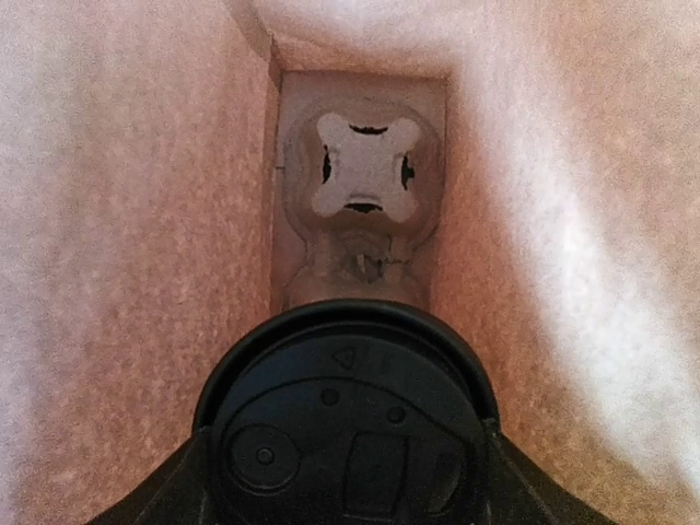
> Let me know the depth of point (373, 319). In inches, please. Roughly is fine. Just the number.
4
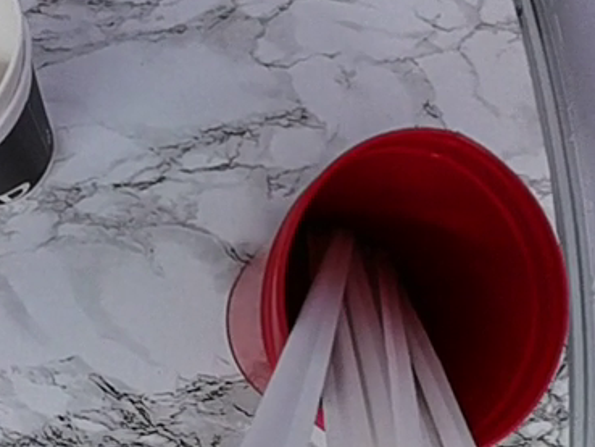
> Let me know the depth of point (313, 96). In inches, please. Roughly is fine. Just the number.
14
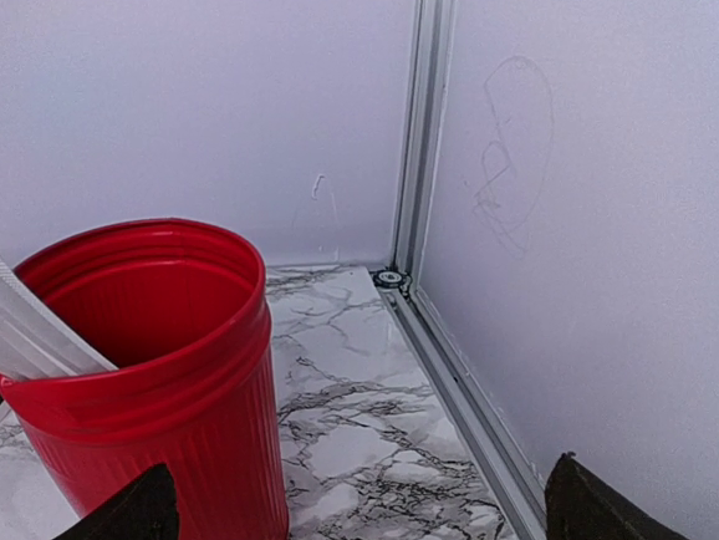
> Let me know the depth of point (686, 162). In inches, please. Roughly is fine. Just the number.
7
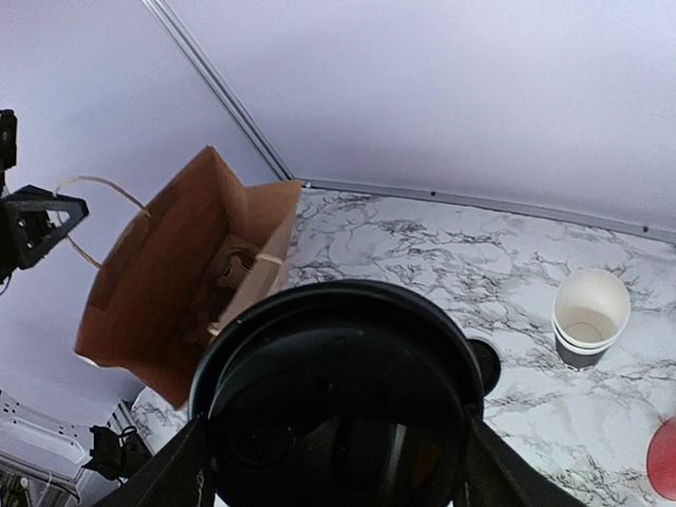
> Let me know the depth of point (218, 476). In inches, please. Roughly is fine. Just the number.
3
